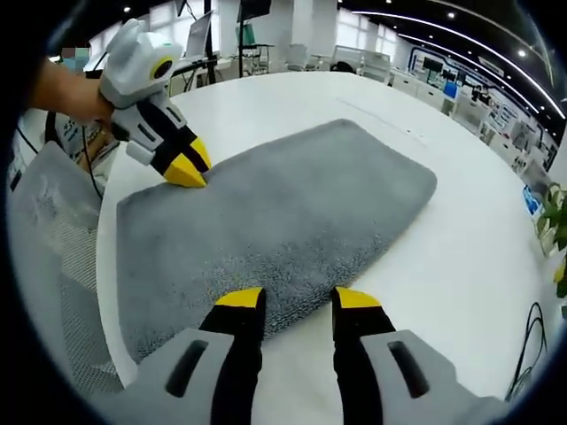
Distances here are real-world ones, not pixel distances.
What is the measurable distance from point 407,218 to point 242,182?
171mm

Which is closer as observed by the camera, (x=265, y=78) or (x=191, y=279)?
(x=191, y=279)

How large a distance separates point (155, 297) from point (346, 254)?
0.519 feet

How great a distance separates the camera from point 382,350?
0.05 m

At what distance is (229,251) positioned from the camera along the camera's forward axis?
13.7 centimetres

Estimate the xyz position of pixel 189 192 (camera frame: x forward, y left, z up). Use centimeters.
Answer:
(17.5, 10.8, 1.6)

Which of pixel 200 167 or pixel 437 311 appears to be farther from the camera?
pixel 200 167

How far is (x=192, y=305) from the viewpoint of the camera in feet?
0.35

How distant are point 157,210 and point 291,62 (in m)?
3.80

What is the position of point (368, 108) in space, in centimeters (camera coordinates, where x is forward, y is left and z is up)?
(42.1, -20.3, 26.5)

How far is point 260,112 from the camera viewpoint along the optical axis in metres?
0.36

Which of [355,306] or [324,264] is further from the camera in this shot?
[324,264]

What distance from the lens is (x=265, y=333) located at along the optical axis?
102mm

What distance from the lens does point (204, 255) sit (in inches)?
5.27

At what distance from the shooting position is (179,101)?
19.16 inches

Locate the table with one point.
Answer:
[461, 257]

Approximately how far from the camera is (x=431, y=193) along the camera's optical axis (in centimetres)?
18.5

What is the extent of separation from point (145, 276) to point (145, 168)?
207mm

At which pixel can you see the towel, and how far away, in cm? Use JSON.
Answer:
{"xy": [283, 212], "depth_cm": 16.2}
